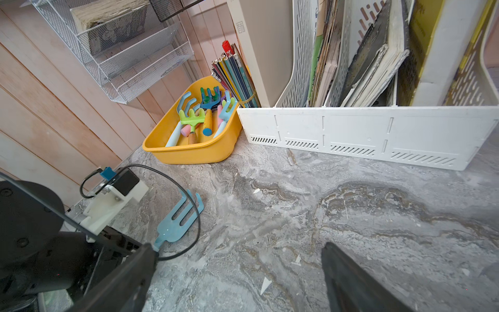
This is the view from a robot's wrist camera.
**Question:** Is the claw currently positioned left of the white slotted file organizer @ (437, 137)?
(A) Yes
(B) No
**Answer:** (A) Yes

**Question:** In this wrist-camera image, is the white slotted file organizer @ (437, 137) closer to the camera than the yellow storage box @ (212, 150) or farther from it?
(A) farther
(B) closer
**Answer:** (B) closer

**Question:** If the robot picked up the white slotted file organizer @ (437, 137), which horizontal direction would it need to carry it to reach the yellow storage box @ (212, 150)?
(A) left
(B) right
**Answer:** (A) left

